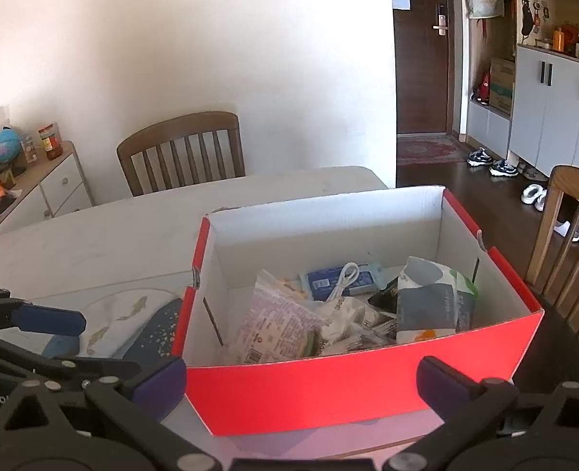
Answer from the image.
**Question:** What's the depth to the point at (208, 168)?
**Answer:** 1.34 m.

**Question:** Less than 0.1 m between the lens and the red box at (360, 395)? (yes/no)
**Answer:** No.

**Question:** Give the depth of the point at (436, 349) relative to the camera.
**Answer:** 0.22 m.

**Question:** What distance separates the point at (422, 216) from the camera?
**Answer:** 0.41 m.

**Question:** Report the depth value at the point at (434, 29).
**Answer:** 2.53 m.

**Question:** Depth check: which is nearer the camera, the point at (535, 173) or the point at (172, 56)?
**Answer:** The point at (172, 56).

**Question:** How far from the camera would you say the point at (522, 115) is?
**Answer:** 1.99 m.

